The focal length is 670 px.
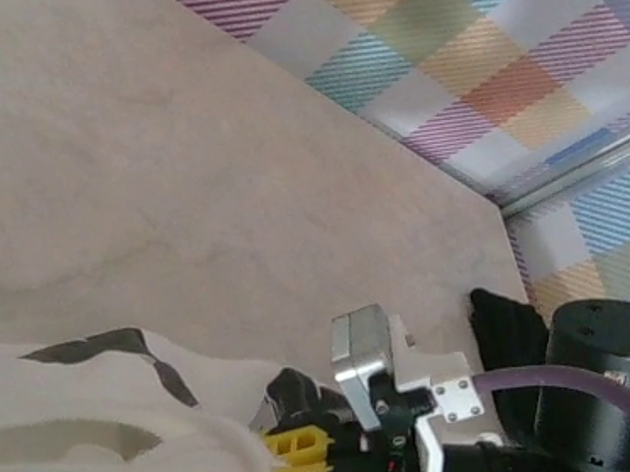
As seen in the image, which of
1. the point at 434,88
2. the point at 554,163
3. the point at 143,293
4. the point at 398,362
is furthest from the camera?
the point at 554,163

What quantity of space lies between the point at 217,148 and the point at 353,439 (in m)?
0.30

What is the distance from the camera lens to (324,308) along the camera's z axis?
1.801 ft

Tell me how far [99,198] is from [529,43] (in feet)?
1.72

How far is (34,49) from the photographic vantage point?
43.9cm

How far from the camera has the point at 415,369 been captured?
268mm

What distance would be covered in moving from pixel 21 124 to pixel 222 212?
16.4cm

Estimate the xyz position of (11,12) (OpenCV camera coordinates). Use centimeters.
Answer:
(-20.7, -15.2, 43.7)

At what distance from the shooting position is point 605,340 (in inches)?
11.01

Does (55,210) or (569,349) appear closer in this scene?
(569,349)

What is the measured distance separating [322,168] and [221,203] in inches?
6.60

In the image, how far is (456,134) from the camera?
85.9 cm

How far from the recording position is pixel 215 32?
2.036 feet

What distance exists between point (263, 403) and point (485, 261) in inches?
21.05

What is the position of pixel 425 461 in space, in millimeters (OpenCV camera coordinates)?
(46, 95, 283)

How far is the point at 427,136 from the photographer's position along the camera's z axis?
0.85m

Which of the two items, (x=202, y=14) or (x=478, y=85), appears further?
(x=478, y=85)

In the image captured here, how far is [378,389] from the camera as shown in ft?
0.89

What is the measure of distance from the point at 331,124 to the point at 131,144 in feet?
0.94

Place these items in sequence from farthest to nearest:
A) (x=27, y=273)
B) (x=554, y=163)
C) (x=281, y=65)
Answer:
(x=554, y=163) > (x=281, y=65) > (x=27, y=273)

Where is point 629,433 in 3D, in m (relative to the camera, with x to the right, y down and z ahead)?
(0.125, 0.079, 0.273)

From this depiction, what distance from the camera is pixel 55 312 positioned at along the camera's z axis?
359mm

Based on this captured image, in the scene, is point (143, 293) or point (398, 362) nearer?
point (398, 362)
